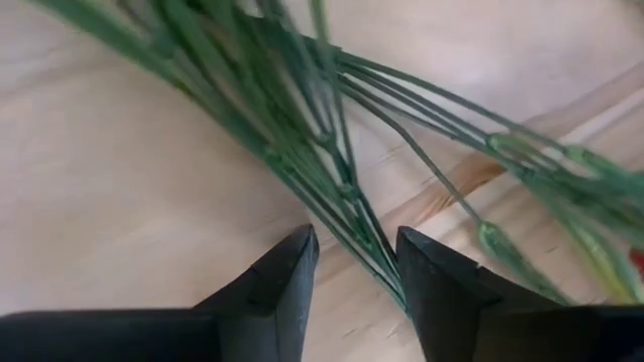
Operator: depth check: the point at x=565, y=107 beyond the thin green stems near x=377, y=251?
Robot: yes
